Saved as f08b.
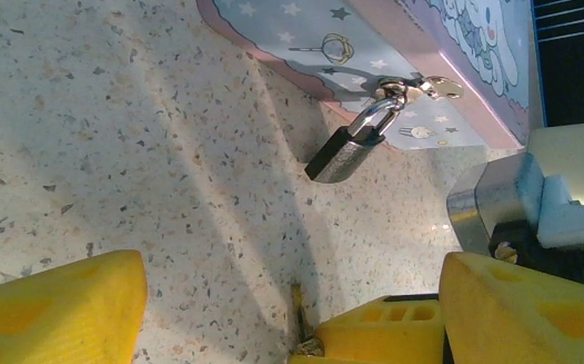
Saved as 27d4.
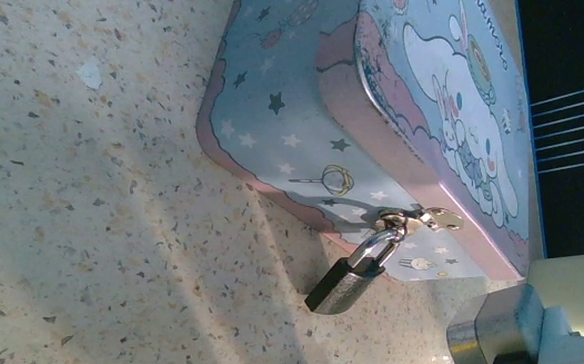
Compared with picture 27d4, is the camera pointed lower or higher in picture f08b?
lower
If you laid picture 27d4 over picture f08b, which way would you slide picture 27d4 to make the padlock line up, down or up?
up
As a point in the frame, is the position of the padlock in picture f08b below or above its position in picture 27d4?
above
